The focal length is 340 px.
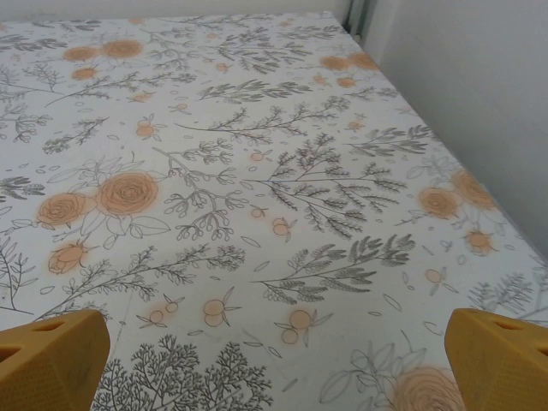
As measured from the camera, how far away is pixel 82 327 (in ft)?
0.274

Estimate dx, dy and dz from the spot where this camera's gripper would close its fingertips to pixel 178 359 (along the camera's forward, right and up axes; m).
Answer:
(0.073, -0.049, -0.043)

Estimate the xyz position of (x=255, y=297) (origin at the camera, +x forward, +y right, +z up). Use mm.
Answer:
(190, -11, -52)

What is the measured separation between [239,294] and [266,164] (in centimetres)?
10.6

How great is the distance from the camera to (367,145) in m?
0.283

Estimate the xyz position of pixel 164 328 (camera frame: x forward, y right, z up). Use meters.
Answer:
(0.175, -0.058, -0.065)

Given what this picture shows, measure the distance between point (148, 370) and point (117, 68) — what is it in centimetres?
28.1

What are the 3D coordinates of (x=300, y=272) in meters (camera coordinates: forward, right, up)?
(0.202, 0.015, -0.041)

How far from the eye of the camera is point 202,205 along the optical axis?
0.228 metres

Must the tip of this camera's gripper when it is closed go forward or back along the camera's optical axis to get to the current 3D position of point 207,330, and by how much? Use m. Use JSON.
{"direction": "forward", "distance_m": 0.083}

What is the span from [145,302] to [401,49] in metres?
0.486

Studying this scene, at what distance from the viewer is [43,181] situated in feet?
0.756

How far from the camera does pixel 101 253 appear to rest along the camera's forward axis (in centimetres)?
19.9

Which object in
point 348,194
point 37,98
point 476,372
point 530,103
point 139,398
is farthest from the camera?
point 530,103

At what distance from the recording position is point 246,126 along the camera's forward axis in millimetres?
285

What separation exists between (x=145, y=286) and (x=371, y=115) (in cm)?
23.9

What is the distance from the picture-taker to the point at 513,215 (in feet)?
1.192

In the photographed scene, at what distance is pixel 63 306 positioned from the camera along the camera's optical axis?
0.178 metres

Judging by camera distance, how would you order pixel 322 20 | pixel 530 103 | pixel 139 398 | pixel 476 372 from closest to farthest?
pixel 476 372
pixel 139 398
pixel 530 103
pixel 322 20

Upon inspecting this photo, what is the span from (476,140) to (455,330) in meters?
0.375

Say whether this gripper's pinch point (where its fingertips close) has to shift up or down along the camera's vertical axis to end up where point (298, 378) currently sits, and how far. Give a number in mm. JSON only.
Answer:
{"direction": "down", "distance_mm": 52}

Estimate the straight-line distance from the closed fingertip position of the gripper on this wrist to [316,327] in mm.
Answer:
97

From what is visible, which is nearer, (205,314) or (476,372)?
(476,372)

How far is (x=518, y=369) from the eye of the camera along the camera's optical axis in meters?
0.068

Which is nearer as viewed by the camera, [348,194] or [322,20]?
[348,194]

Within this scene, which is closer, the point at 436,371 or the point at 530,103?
the point at 436,371

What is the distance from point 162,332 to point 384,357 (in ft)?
0.383
